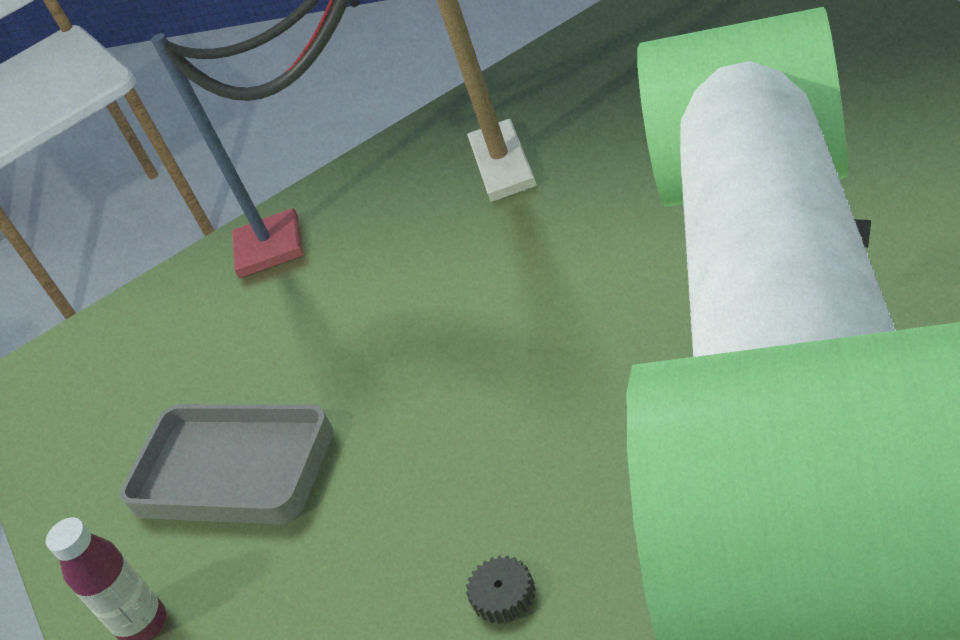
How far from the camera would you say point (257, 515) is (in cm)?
102.9

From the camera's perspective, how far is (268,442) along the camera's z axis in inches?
43.34

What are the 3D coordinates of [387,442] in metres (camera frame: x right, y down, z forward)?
(-0.081, 0.107, 1.064)

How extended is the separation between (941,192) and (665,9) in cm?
46.8

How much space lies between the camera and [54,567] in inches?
42.12

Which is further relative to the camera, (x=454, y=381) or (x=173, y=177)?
(x=173, y=177)

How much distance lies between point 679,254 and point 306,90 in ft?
7.75

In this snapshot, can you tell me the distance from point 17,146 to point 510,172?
1.68m

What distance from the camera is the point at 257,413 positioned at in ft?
3.65

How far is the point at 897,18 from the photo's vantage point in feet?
4.24

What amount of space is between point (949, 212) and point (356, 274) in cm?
56.9

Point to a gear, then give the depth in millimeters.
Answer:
(500, 589), 904 millimeters

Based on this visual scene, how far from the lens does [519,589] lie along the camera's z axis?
899mm

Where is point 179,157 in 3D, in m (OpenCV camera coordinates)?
(-0.808, -0.437, 3.263)

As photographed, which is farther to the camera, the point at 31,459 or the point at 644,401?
the point at 31,459

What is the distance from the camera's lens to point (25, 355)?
1.30 meters

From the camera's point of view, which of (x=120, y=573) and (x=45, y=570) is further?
(x=45, y=570)

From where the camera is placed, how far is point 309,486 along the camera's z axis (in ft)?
3.44
